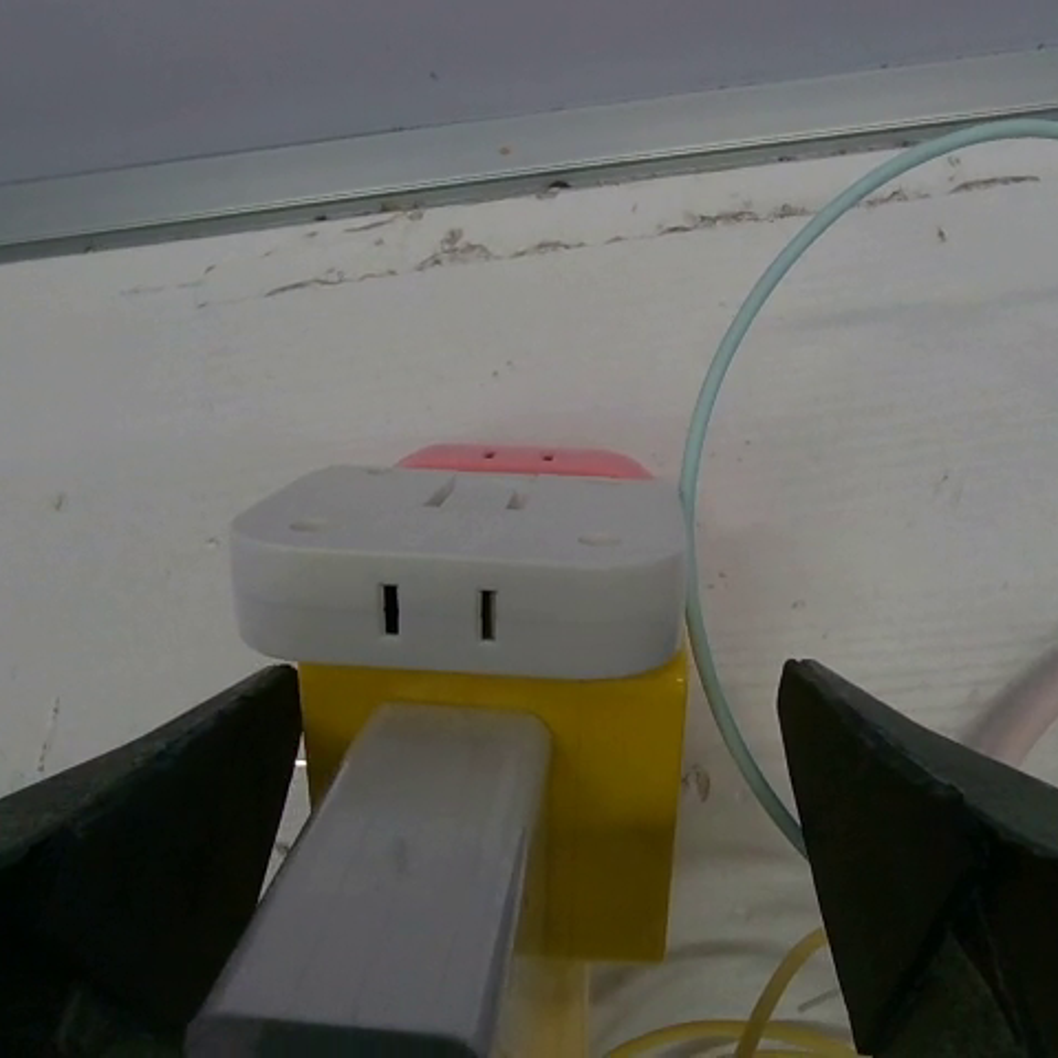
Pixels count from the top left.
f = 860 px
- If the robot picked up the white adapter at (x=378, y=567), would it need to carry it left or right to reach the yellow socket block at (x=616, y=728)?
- Right.
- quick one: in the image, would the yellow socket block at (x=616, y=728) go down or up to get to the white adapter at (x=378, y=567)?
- Up.
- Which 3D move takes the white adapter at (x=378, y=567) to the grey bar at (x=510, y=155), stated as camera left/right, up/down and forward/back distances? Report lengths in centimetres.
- Right: 0.4 cm, then up: 11.4 cm, then forward: 13.8 cm.
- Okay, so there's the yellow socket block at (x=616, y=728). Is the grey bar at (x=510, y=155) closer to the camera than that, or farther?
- Farther.
